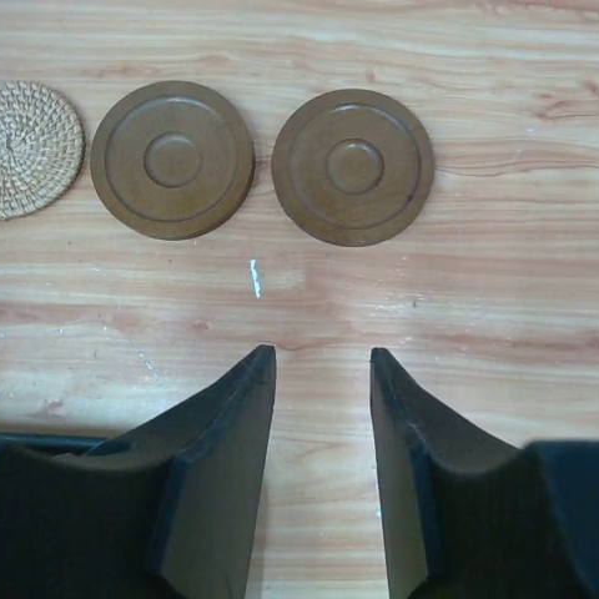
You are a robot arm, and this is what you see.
Operator: Say whether the following dark coaster located at (172, 150) is left of the gripper.
Robot: Yes
Operator: if the hand moves 29 centimetres straight ahead, does it still fall short of the following dark coaster located at (172, 150)
Robot: No
